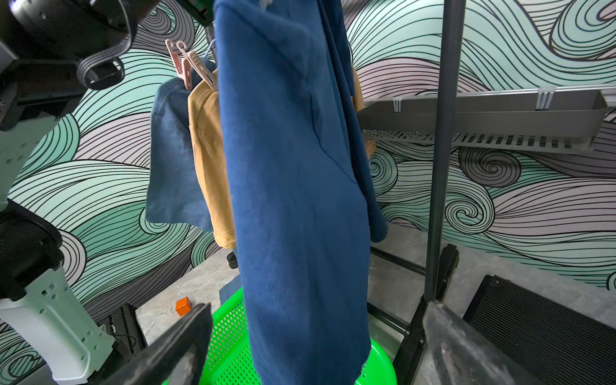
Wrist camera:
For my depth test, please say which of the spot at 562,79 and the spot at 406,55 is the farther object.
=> the spot at 406,55
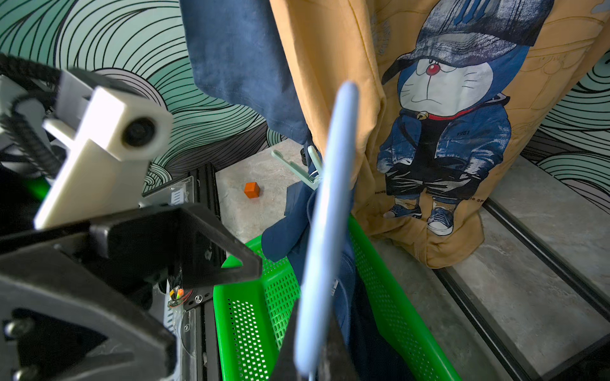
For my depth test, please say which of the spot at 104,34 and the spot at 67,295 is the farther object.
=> the spot at 104,34
